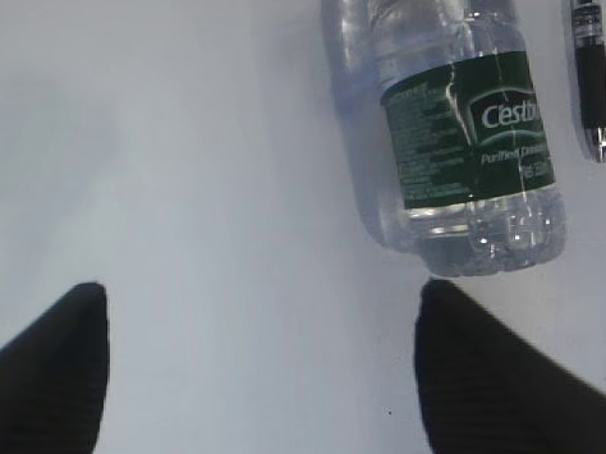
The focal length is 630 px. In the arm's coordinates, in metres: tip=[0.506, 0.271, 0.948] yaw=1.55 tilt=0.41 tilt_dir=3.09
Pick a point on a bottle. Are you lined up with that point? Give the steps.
Bottle: pixel (483, 214)
Spot straight below the gripper: (251, 243)
Gap right in the picture ≈ 0.088 m
Gap up in the picture ≈ 0.017 m
Picture right, in the arm's axes = (cos(yaw), sin(yaw)) = (cos(1.55), sin(1.55)) = (0.021, 1.000)
Picture up, in the arm's axes = (-sin(yaw), cos(yaw)) = (-1.000, 0.021)
Move = gap right × picture right + gap up × picture up = 0.088 × (0.021, 1.000) + 0.017 × (-1.000, 0.021) = (-0.015, 0.088) m
Goal = tip + move = (0.506, 0.271) + (-0.015, 0.088) = (0.491, 0.359) m
Length of the move = √((-0.015)² + 0.088²) = 0.089 m
Lined up (within 0.02 m)? 0.089 ≥ 0.02, so no
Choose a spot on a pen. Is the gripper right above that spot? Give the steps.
Pen: pixel (591, 67)
Spot straight below the gripper: (251, 243)
Gap right in the picture ≈ 0.155 m
Gap up in the picture ≈ 0.083 m
Picture right, in the arm's axes = (cos(yaw), sin(yaw)) = (cos(1.55), sin(1.55)) = (0.021, 1.000)
Picture up, in the arm's axes = (-sin(yaw), cos(yaw)) = (-1.000, 0.021)
Move = gap right × picture right + gap up × picture up = 0.155 × (0.021, 1.000) + 0.083 × (-1.000, 0.021) = (-0.080, 0.157) m
Goal = tip + move = (0.506, 0.271) + (-0.080, 0.157) = (0.426, 0.428) m
Length of the move = √((-0.080)² + 0.157²) = 0.176 m
Lined up (within 0.02 m)? 0.176 ≥ 0.02, so no
